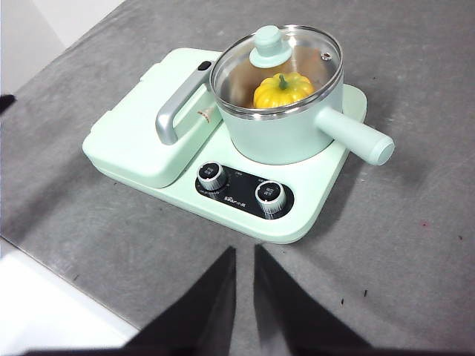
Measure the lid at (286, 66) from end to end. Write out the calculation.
Real span ≈ 15.2 cm
Edges: (213, 90), (341, 49)
Span in pixels = √((341 − 213)² + (90 − 49)²) = 134 px
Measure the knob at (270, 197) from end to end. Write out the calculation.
Real span ≈ 3.7 cm
Edges: (270, 181), (270, 213)
Span in pixels = 213 − 181 = 32 px
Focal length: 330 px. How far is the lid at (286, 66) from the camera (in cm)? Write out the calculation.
Depth = focal length × real span ÷ span in pixels = 330 × 15.2 ÷ 134 = 37.4 cm
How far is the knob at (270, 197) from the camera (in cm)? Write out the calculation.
Depth = focal length × real span ÷ span in pixels = 330 × 3.7 ÷ 32 = 38.2 cm
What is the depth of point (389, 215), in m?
0.404
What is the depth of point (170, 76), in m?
0.533
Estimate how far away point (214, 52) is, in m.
0.539
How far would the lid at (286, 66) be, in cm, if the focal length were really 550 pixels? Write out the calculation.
Depth = focal length × real span ÷ span in pixels = 550 × 15.2 ÷ 134 = 62.4 cm
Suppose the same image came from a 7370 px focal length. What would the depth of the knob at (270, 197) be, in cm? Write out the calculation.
Depth = focal length × real span ÷ span in pixels = 7370 × 3.7 ÷ 32 = 852.2 cm
